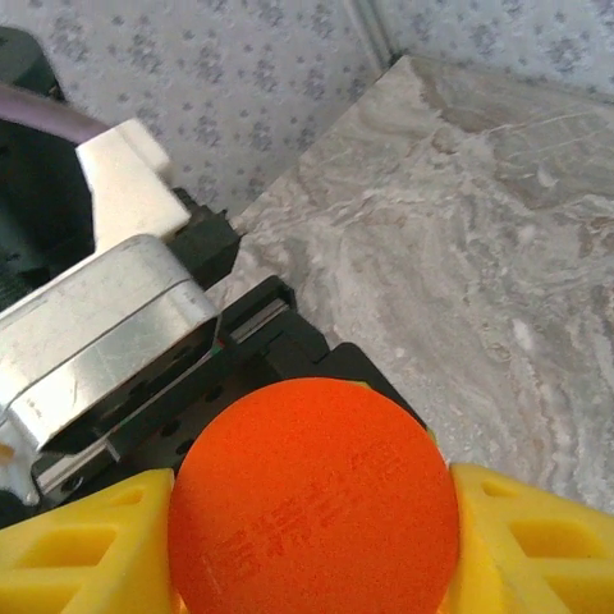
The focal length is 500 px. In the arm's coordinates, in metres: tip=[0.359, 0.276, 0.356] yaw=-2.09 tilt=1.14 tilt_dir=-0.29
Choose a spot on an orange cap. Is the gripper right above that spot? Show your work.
Orange cap: at (314, 504)
Where the gripper would land: (311, 496)
Error right in the image ≈ 0.008 m
Error up in the image ≈ -0.006 m
Image right, in the arm's axes = (cos(yaw), sin(yaw)) = (cos(-2.09), sin(-2.09)) = (-0.496, -0.868)
Image up, in the arm's axes = (-sin(yaw), cos(yaw)) = (0.868, -0.496)
Move = error right * image right + error up * image up = 0.008 * (-0.496, -0.868) + (-0.006) * (0.868, -0.496) = (-0.009, -0.004) m
Target = tip + move = (0.359, 0.276) + (-0.009, -0.004) = (0.350, 0.272) m
Distance to move = sqrt((-0.009)^2 + (-0.004)^2) = 0.010 m
Lined up (within 0.02 m)? 0.010 < 0.02, so yes
